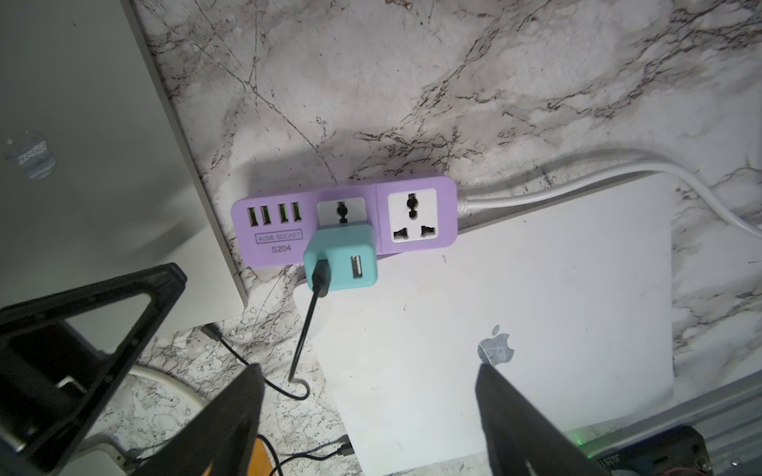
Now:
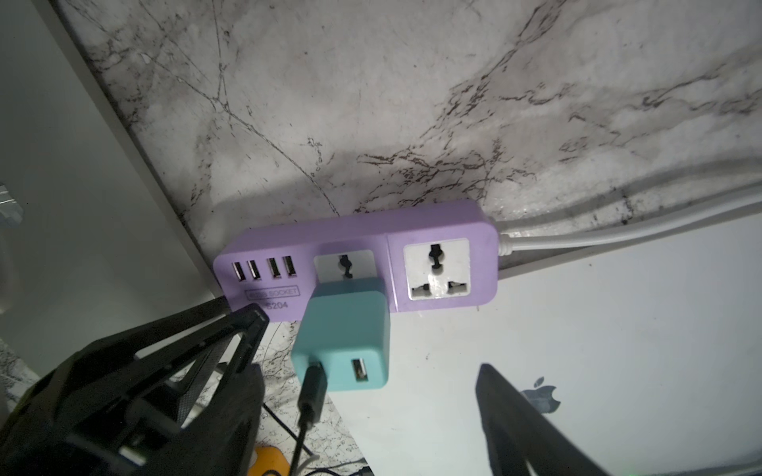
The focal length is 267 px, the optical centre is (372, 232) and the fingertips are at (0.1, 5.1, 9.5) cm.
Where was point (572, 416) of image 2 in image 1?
[525, 365]
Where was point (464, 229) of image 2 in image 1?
[433, 181]
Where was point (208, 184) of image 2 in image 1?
[229, 151]
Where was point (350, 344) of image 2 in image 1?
[350, 243]
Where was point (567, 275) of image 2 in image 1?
[508, 229]
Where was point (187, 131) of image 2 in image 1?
[218, 105]
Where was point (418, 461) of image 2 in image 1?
[395, 426]
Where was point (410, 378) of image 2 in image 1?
[390, 327]
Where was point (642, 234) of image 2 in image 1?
[557, 197]
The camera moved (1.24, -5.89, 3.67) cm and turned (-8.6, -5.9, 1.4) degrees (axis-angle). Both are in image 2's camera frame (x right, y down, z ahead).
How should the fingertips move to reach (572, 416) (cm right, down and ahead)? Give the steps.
Same point in image 1: (525, 365)
Lens distortion: small
Corrected for the turn = (525, 365) rotated by (8.6, 5.9, -1.4) degrees = (556, 321)
Disparity in y = 321 - 416 = -95 px
Pixels from centre = 321 - 232 = 89 px
Depth = (focal length * move down - pixels from centre * move ahead) / disparity = (267 * (-5.89) - 89 * 3.67) / (-95) = (-1572.63 - 326.63) / (-95) = -1899.26 / (-95) = 20.0 cm
Right of the camera: about 15.0 cm
Down from the camera: about 12.9 cm
From the fingertips = (right, down, depth) - fingertips = (15.0, 12.9, 20.0) - (0.1, 5.1, 9.5) = (14.9, 7.8, 10.5) cm
If I closed now, would that point be between the fingertips? no
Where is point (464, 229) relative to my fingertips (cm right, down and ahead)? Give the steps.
Same point in image 1: (433, 181)
Lens distortion: small
Corrected for the turn = (433, 181) rotated by (8.6, 5.9, -1.4) degrees = (464, 134)
Disparity in y = 134 - 229 = -95 px
Pixels from centre = 134 - 232 = -98 px
Depth = (focal length * move down - pixels from centre * move ahead) / disparity = (267 * (-5.89) - (-98) * 3.67) / (-95) = (-1572.63 - (-359.66)) / (-95) = -1212.97 / (-95) = 12.8 cm
Right of the camera = (x - centre x) * depth / focal length = (464 - 372) * 12.8 / 267 = 4.4 cm
Down from the camera = (y - centre y) * depth / focal length = (229 - 232) * 12.8 / 267 = -0.1 cm
From the fingertips = (right, down, depth) - fingertips = (4.4, -0.1, 12.8) - (0.1, 5.1, 9.5) = (4.3, -5.2, 3.3) cm
If I closed now, would that point be between the fingertips? no
